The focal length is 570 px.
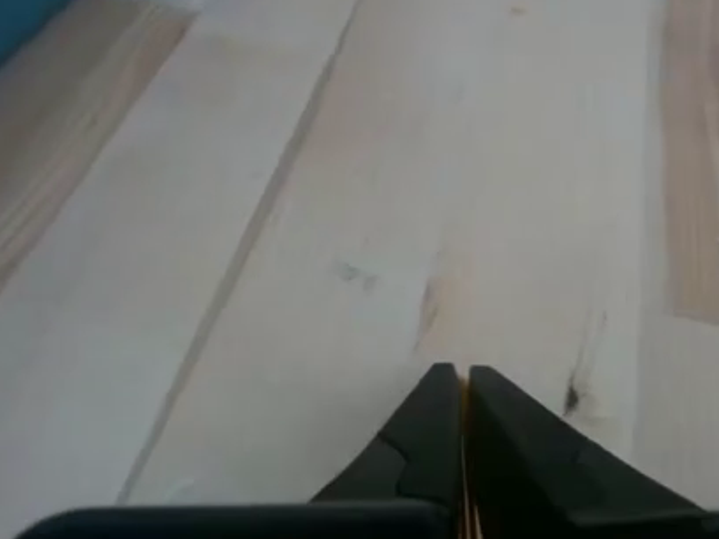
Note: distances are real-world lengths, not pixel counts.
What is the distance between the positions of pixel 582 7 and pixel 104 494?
0.542ft

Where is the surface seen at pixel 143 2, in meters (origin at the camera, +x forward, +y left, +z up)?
(0.165, 0.058, 0.073)

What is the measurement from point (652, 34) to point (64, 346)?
0.534 feet

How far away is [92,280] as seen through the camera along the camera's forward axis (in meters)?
0.12

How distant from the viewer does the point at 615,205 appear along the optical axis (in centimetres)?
12.3

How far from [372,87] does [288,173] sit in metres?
0.03

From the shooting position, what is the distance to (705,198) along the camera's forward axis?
0.402 ft

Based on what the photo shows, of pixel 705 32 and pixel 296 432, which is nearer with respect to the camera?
pixel 296 432

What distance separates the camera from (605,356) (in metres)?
0.10

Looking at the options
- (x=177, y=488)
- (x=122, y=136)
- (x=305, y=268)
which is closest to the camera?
(x=177, y=488)

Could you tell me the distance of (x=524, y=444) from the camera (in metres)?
0.07

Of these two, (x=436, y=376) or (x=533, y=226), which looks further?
(x=533, y=226)

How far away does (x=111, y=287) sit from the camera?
4.66 inches

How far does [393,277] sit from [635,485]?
6.5 cm

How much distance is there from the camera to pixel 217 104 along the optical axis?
144 millimetres

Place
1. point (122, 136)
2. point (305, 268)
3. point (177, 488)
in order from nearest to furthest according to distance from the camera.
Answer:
point (177, 488) < point (305, 268) < point (122, 136)

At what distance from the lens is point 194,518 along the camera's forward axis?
3.5cm

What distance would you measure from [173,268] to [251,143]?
0.04m

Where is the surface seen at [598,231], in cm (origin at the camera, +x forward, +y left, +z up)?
(11.9, -5.2, 0.8)

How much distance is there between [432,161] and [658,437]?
7.5 cm

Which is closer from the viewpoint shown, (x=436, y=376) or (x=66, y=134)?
(x=436, y=376)

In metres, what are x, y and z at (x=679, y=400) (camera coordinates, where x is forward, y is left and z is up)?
(0.099, -0.059, -0.024)

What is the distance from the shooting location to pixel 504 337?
4.25 inches
